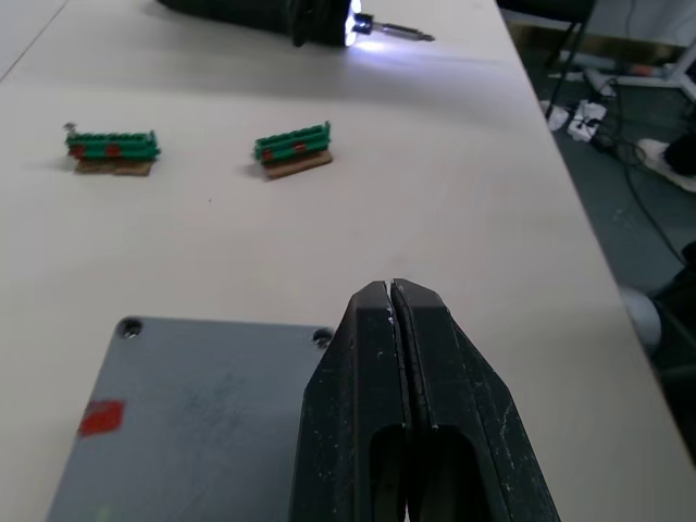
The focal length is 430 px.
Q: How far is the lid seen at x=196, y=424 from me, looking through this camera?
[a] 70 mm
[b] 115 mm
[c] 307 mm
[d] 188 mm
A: [b] 115 mm
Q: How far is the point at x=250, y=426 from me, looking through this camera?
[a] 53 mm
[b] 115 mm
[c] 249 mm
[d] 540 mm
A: [b] 115 mm
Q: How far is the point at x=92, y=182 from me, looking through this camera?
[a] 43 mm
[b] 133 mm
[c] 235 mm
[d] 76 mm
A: [c] 235 mm
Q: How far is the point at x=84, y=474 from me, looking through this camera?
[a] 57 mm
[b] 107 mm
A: [b] 107 mm
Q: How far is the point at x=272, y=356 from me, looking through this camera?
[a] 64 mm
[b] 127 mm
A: [b] 127 mm
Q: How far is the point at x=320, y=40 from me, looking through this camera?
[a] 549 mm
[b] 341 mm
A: [b] 341 mm
